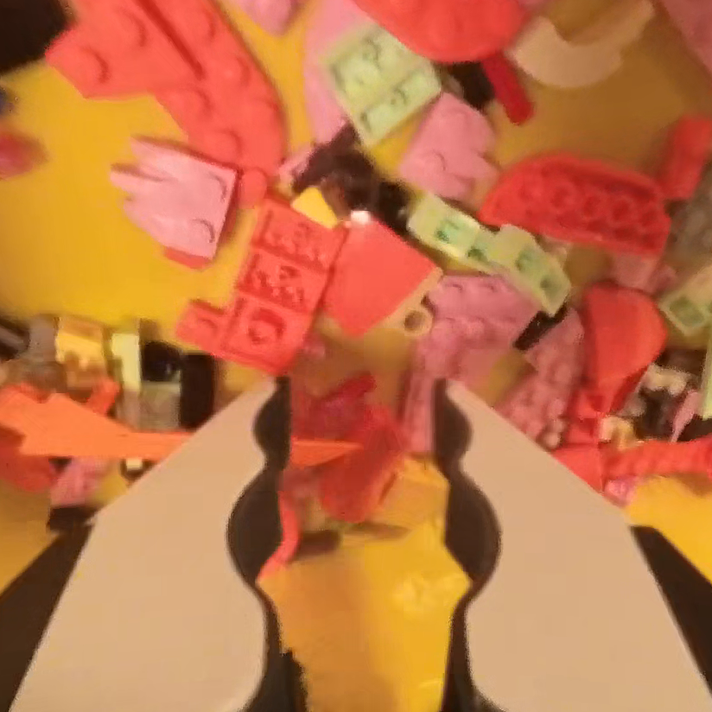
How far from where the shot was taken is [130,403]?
146 millimetres

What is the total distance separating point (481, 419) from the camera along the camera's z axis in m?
0.118

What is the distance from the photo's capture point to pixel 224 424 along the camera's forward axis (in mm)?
116

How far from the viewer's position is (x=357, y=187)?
136 mm

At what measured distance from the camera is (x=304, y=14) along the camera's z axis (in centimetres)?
12.5

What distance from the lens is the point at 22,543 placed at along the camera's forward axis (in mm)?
163

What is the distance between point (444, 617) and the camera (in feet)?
0.525

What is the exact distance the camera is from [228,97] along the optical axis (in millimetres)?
124
